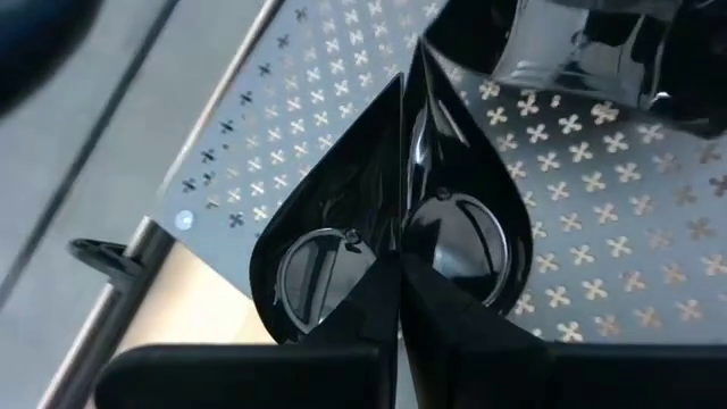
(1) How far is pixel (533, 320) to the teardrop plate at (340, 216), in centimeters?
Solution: Roughly 6.9 cm
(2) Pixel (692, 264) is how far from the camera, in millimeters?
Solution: Roughly 108 mm
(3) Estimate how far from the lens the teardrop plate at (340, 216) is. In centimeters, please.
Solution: Roughly 12.2 cm
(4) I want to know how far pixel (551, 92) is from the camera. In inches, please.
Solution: Roughly 5.2 in
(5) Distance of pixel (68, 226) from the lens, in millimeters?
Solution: Roughly 1325 mm
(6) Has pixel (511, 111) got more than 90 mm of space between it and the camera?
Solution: Yes
